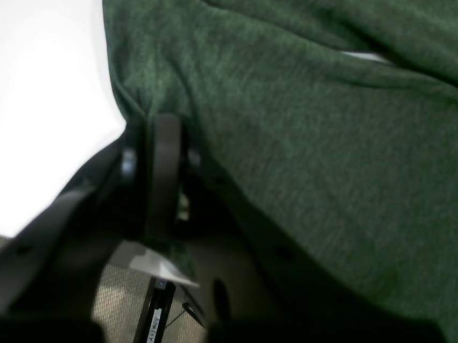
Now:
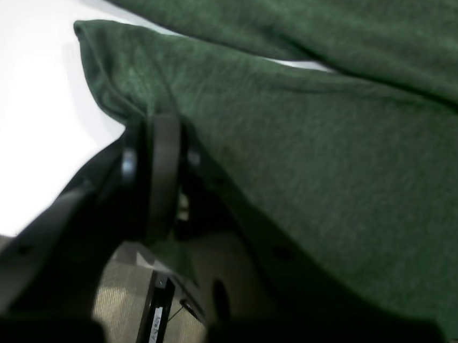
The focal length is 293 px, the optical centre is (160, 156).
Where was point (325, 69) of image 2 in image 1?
[388, 62]
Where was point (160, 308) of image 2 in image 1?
[159, 309]
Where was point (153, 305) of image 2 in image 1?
[152, 306]
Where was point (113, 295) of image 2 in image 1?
[111, 295]
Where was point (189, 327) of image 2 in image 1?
[188, 329]
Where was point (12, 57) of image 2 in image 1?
[32, 33]
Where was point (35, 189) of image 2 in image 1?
[54, 188]
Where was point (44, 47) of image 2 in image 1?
[70, 23]
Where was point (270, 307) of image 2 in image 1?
on the gripper
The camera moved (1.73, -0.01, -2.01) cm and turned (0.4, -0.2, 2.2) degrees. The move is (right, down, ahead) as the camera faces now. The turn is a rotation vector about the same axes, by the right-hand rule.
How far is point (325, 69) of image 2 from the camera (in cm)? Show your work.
Same point in image 1: (388, 62)
Lens distortion: small
Corrected for the turn = (388, 62) rotated by (-0.4, 0.2, -2.2) degrees = (385, 55)
Disparity in x = 385 − 325 = 60 px
Pixels from centre = 385 − 160 = 225 px
Depth = (focal length × move right − pixels from centre × move ahead) / disparity = (293 × 1.73 − 225 × (-2.01)) / 60 = (506.89 − (-452.25)) / 60 = 959.14 / 60 = 16.0 cm
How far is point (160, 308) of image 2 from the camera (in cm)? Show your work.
Same point in image 1: (159, 309)
Lens distortion: small
Corrected for the turn = (159, 309) rotated by (-0.4, 0.2, -2.2) degrees = (166, 312)
Disparity in x = 166 − 160 = 6 px, too small to triangulate
Estimated depth ≈ 82.8 cm
